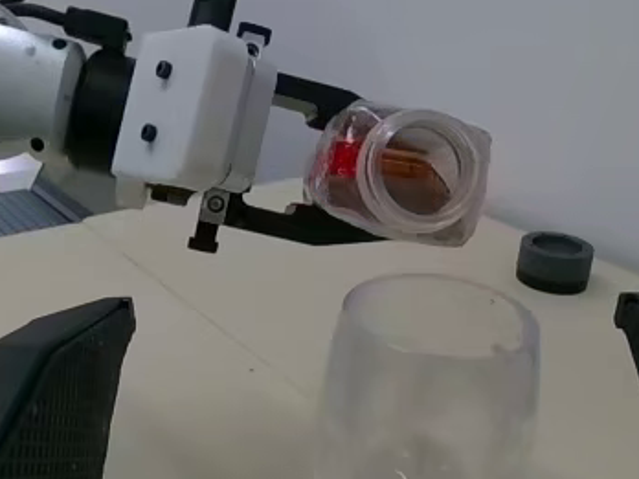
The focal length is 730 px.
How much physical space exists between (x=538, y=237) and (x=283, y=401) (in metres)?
0.352

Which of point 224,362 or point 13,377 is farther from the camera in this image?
point 224,362

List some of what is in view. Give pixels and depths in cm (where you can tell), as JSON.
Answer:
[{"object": "little brown drink", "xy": [412, 166], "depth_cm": 22.8}, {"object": "small dark ring", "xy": [553, 261]}]

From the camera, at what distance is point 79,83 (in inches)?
10.66

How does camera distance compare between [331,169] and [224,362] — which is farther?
[224,362]

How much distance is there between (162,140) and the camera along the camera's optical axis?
0.240 meters

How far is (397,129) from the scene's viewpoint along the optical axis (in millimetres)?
223

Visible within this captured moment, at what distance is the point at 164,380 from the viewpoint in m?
0.477

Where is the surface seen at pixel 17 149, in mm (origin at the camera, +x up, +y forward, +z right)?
(35, 281, -118)

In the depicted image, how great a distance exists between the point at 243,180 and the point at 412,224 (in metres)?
0.066

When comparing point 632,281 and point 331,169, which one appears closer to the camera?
point 331,169

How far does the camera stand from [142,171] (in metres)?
0.246

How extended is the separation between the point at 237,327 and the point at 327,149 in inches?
13.30

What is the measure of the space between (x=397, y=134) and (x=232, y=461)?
0.246 metres

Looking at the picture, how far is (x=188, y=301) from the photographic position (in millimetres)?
592

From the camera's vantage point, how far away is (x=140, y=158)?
246 millimetres

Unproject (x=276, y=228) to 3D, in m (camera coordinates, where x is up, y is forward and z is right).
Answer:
(0.004, 0.284, -0.017)

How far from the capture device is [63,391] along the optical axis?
0.075m
